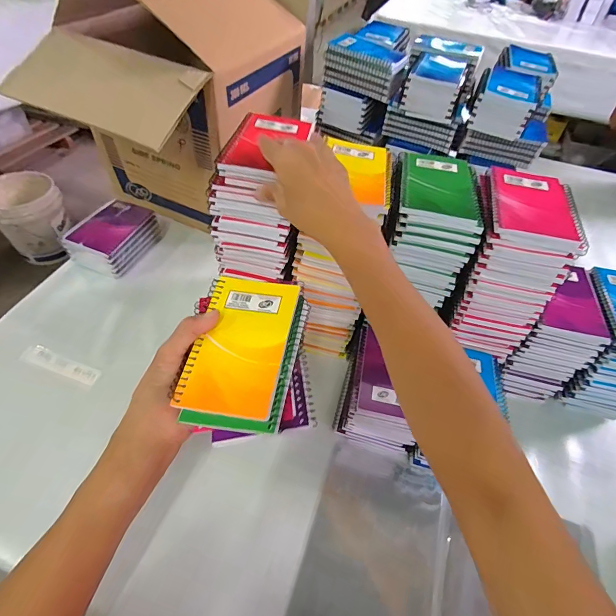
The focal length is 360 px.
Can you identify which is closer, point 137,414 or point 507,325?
point 137,414

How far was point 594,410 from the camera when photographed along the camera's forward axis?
52.7 cm

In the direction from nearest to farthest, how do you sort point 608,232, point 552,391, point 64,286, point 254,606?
point 254,606 < point 552,391 < point 64,286 < point 608,232

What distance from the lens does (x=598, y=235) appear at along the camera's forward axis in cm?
83.0

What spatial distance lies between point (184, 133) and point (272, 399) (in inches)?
19.58

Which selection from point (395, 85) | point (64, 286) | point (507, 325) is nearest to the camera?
point (507, 325)

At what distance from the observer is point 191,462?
447 mm

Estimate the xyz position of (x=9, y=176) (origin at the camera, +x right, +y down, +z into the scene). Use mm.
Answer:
(-1423, -622, 1822)

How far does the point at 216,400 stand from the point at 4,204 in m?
2.066

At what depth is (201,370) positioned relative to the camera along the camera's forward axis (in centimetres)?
30.7

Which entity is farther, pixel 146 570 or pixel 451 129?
pixel 451 129

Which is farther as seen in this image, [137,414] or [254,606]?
[254,606]

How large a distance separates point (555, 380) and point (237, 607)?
494 millimetres

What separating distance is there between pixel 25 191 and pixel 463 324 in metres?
2.116

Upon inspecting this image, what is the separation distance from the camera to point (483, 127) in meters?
0.623

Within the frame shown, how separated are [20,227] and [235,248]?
5.798ft

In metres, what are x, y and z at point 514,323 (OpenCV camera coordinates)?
(0.255, 0.019, 0.437)

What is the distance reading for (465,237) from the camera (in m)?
0.389

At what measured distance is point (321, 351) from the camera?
560 millimetres

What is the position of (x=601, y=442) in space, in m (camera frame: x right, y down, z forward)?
(0.431, 0.198, 0.509)

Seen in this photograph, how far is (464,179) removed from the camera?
0.429 meters

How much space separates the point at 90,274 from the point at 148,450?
0.456 metres

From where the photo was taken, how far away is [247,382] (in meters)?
0.297
